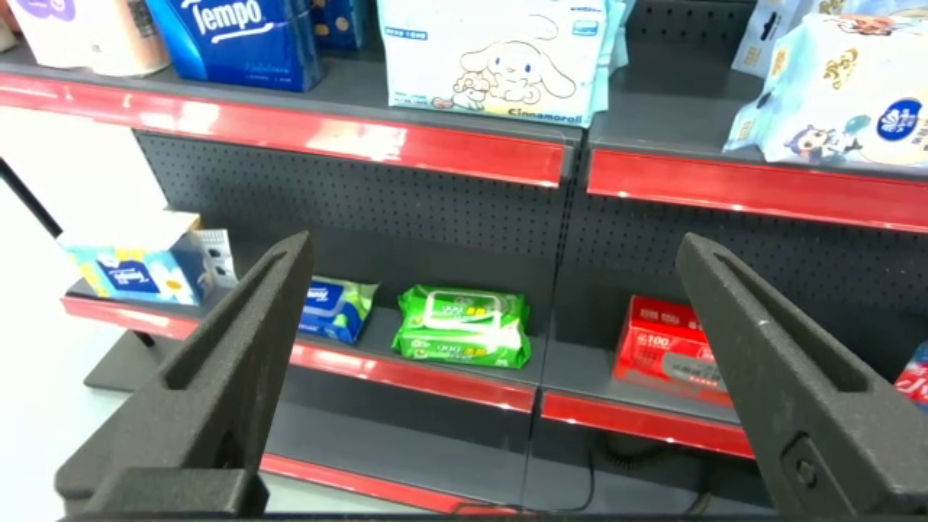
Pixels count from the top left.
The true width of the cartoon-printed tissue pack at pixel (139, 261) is 0.14 meters.
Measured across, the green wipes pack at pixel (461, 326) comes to 0.11 meters.
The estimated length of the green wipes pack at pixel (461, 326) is 0.18 meters.
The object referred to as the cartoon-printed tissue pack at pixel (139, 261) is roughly 0.20 meters long.
